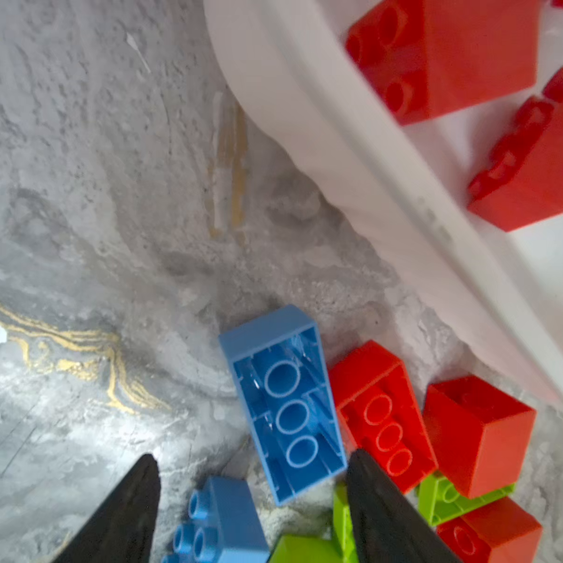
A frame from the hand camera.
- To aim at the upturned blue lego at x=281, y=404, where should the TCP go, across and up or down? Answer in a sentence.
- To aim the arm at the upturned blue lego at x=281, y=404, jog it 1.2 cm right and 0.4 cm up.
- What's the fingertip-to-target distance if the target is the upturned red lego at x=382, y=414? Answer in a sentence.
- Measured at the fingertips, my distance to the upturned red lego at x=382, y=414 is 6.6 cm.
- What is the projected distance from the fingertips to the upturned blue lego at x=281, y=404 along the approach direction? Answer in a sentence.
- Only counting the approach direction, the upturned blue lego at x=281, y=404 is forward of the fingertip plane by 2.2 cm.
